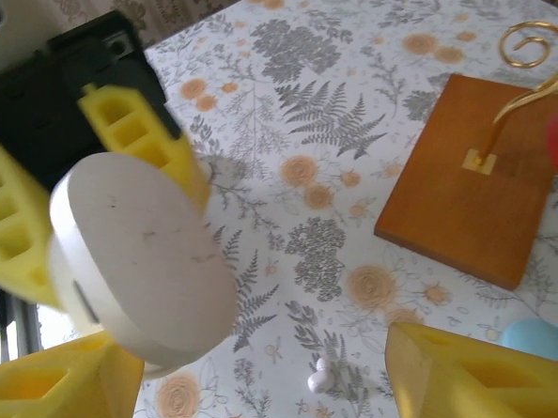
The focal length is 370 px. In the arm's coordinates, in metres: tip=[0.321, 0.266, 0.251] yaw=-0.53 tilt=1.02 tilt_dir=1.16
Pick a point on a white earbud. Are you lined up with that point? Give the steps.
White earbud: at (320, 380)
Spot straight below the gripper: (321, 404)
Error right in the picture ≈ 0.002 m
Error up in the picture ≈ 0.015 m
Picture right, in the arm's axes = (cos(yaw), sin(yaw)) = (cos(-0.53), sin(-0.53)) = (0.863, -0.506)
Picture up, in the arm's axes = (-sin(yaw), cos(yaw)) = (0.506, 0.863)
Move = error right × picture right + error up × picture up = 0.002 × (0.863, -0.506) + 0.015 × (0.506, 0.863) = (0.009, 0.012) m
Goal = tip + move = (0.321, 0.266) + (0.009, 0.012) = (0.330, 0.278) m
Distance to move = √(0.009² + 0.012²) = 0.015 m
Lined up (within 0.02 m)? 0.015 < 0.02, so yes
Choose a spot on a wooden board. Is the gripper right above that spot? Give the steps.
Wooden board: at (471, 221)
Spot straight below the gripper: (321, 404)
Error right in the picture ≈ 0.146 m
Error up in the picture ≈ 0.135 m
Picture right, in the arm's axes = (cos(yaw), sin(yaw)) = (cos(-0.53), sin(-0.53)) = (0.863, -0.506)
Picture up, in the arm's axes = (-sin(yaw), cos(yaw)) = (0.506, 0.863)
Move = error right × picture right + error up × picture up = 0.146 × (0.863, -0.506) + 0.135 × (0.506, 0.863) = (0.194, 0.043) m
Goal = tip + move = (0.321, 0.266) + (0.194, 0.043) = (0.515, 0.309) m
Distance to move = √(0.194² + 0.043²) = 0.199 m
Lined up (within 0.02 m)? 0.199 ≥ 0.02, so no
